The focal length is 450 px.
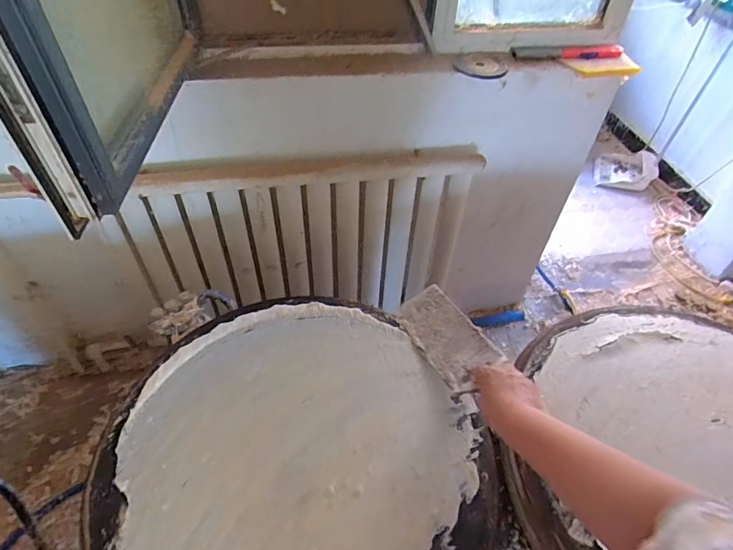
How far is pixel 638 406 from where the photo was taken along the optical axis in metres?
0.69

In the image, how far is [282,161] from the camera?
3.648 feet

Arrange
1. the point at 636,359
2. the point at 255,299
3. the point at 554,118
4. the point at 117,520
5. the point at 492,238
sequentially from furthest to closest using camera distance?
the point at 492,238, the point at 255,299, the point at 554,118, the point at 636,359, the point at 117,520

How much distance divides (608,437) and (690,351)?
230 millimetres

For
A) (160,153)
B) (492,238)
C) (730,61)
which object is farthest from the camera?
(730,61)

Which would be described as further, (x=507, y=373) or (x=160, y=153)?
(x=160, y=153)

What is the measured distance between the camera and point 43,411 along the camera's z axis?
4.665ft

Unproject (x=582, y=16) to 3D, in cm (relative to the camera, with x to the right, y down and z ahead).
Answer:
(49.3, -59.1, 102.5)

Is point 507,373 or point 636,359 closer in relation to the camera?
point 507,373

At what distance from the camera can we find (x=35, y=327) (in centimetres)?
137.3

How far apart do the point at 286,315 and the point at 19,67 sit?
0.52 m

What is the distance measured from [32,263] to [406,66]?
109.5 centimetres

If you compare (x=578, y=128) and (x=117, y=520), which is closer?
(x=117, y=520)

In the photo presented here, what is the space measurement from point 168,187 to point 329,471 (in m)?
0.74

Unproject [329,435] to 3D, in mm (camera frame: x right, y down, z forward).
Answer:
(-55, 242, 676)

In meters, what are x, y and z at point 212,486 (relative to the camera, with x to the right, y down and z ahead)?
(-0.213, 0.291, 0.619)

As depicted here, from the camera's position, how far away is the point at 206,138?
1.03 metres

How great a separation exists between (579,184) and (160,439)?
2048mm

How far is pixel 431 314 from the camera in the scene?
0.82m

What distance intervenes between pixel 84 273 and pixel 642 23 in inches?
96.00

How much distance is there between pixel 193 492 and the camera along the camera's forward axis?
2.008ft

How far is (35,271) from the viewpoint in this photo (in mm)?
1225

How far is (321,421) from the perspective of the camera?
0.69 m
